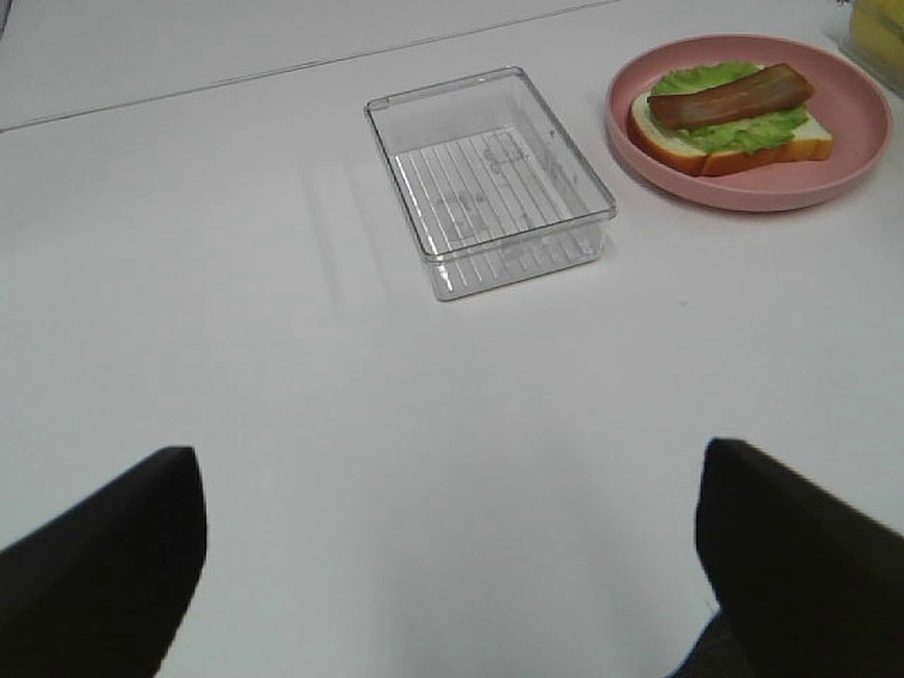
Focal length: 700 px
Where would the bacon strip at (777,88) land, top or bottom, once the image is given a quarter-turn clockwise?
bottom
Which border of the image, left or right, is farther from the sandwich at (729,116)?
left
